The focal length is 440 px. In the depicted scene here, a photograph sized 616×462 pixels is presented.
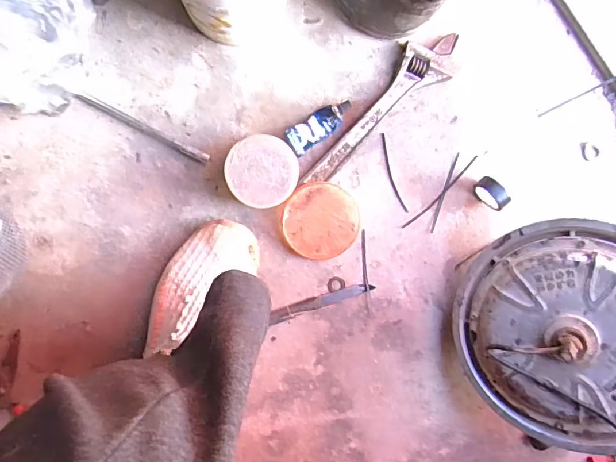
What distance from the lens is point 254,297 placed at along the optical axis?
1.183ft

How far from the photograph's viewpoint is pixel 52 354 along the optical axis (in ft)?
1.844

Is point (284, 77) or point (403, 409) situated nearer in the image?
point (284, 77)

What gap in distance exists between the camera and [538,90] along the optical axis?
1.908 feet

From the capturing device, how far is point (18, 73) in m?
0.456

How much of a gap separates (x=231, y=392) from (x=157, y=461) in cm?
6.1

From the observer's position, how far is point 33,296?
55.3cm

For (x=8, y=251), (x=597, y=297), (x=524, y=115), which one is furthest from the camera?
(x=524, y=115)

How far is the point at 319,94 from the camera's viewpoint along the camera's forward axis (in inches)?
21.72

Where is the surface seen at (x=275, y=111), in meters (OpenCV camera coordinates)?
(-0.041, -0.150, 0.552)

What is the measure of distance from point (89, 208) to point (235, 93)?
0.758 feet

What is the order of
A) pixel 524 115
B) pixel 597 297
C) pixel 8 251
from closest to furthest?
pixel 597 297 < pixel 8 251 < pixel 524 115

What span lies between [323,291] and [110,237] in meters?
0.283

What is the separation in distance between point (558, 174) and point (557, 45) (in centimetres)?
16.8

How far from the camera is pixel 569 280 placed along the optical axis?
48.7 cm

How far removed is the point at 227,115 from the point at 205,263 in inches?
7.31

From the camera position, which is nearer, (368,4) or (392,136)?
(368,4)

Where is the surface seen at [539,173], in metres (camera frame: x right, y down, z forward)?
(0.318, -0.078, 0.602)

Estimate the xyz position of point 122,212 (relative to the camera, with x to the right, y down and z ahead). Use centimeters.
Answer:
(-23.2, -2.3, 55.0)

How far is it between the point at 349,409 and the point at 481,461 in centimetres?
21.1

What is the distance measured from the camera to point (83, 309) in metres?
0.563

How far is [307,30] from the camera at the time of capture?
0.538m
